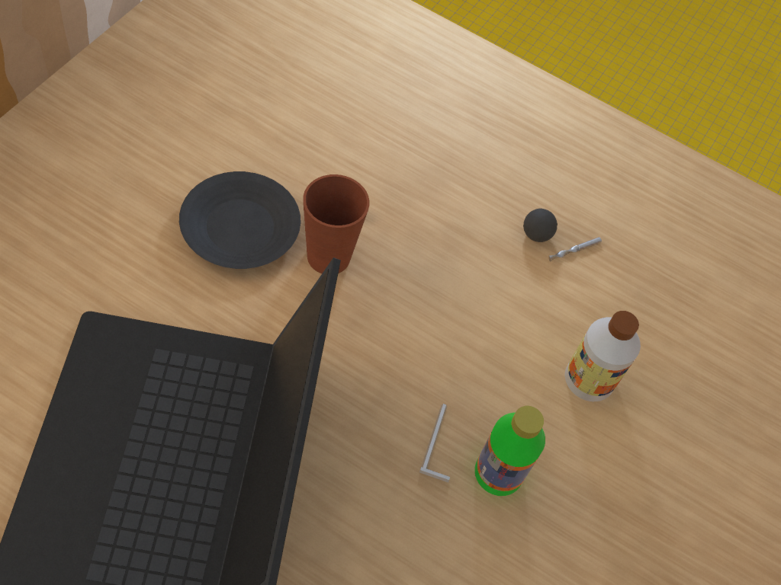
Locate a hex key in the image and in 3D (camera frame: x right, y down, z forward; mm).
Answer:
(432, 446), at (46, 171, 1124)

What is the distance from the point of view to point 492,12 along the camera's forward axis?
7.975ft

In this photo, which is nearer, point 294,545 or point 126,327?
point 294,545

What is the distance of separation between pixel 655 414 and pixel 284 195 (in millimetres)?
521

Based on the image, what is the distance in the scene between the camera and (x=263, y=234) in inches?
49.18

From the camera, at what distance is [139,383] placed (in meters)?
1.11

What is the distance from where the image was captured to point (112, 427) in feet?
3.55

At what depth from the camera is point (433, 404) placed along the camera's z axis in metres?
1.16

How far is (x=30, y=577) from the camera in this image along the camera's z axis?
0.99m

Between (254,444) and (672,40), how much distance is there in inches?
70.51

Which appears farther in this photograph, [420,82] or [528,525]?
[420,82]

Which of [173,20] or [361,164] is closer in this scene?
[361,164]

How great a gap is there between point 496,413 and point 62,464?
476mm

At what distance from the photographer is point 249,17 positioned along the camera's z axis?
1.45m

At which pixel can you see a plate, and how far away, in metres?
(239, 219), 1.257 metres

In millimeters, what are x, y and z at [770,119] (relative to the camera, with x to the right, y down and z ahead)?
(881, -402, 2358)

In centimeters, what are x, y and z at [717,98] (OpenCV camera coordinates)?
(76.2, -45.3, 237.2)

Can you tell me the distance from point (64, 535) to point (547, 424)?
535 mm

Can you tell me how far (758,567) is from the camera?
110.4 cm
